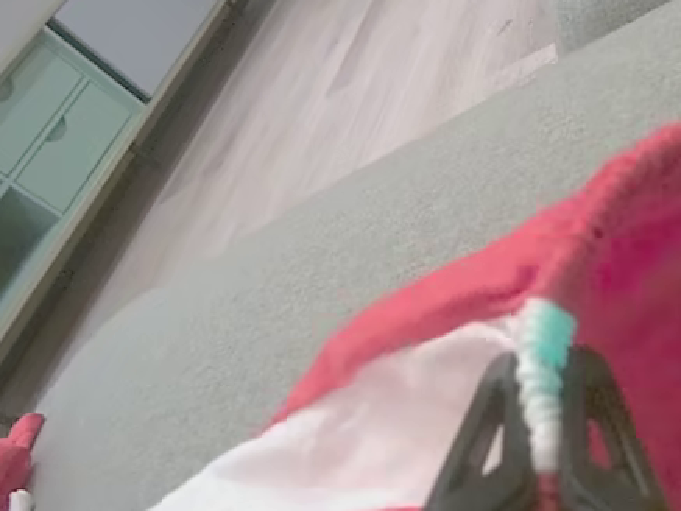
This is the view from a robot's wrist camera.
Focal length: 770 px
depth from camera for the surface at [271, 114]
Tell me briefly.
The depth is 210.5 centimetres.

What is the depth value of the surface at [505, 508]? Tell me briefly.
Depth: 7.5 centimetres.

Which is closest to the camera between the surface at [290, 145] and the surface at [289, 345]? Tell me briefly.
The surface at [289, 345] is nearer the lens.

